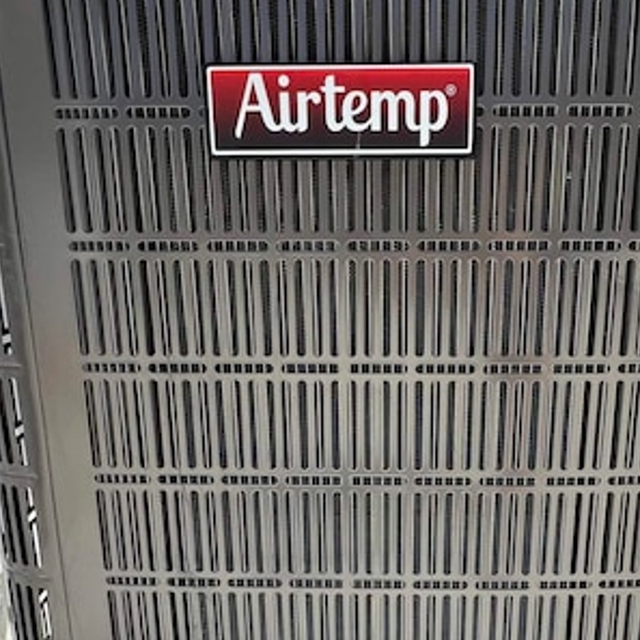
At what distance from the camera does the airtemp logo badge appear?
about 81.5 cm
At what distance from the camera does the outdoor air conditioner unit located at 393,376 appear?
about 87.6 cm
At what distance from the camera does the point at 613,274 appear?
about 85.1 cm
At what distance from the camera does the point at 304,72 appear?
about 80.8 cm
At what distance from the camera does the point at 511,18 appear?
about 80.3 cm
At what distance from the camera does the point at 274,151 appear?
about 82.4 cm
